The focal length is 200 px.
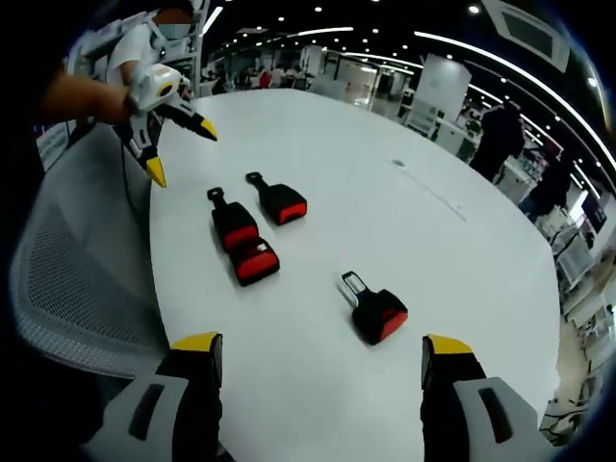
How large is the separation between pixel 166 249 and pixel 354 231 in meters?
0.283

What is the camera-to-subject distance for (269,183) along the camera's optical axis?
36.8 cm

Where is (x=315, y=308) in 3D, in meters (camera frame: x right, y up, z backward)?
(0.000, -0.078, -0.218)

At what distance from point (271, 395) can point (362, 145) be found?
643 mm

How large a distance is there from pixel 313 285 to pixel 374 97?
5177 mm

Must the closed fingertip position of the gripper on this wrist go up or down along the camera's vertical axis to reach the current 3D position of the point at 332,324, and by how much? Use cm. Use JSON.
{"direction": "down", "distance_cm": 3.2}

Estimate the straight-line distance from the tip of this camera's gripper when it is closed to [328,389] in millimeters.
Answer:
91

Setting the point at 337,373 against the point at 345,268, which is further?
the point at 345,268

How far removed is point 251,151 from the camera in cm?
45.8

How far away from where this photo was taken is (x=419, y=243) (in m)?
0.312

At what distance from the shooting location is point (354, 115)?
0.917 m

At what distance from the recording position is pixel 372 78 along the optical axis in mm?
3634

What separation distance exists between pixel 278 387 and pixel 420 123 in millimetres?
4587

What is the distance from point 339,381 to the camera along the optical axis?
0.164 m

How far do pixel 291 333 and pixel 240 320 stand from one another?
0.185ft

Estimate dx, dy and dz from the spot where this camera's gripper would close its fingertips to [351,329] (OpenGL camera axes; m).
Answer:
(0.036, -0.038, -0.079)

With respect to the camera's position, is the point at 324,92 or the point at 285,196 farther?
the point at 324,92

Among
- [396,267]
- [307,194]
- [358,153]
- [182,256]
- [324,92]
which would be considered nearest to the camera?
[182,256]

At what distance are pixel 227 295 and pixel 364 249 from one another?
193mm

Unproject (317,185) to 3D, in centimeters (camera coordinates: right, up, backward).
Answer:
(0.5, 10.1, -38.3)

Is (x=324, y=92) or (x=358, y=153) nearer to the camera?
(x=358, y=153)

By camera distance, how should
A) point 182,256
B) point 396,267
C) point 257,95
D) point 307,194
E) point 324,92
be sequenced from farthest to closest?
point 324,92, point 257,95, point 307,194, point 396,267, point 182,256

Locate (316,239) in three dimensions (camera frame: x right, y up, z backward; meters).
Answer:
(0.002, -0.002, -0.288)

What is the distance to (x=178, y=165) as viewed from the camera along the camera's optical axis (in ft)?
1.286

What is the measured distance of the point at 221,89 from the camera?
12.260 feet

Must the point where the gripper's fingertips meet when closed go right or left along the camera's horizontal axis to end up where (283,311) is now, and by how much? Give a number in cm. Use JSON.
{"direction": "left", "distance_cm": 3.8}

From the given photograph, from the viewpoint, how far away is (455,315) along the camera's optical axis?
225mm
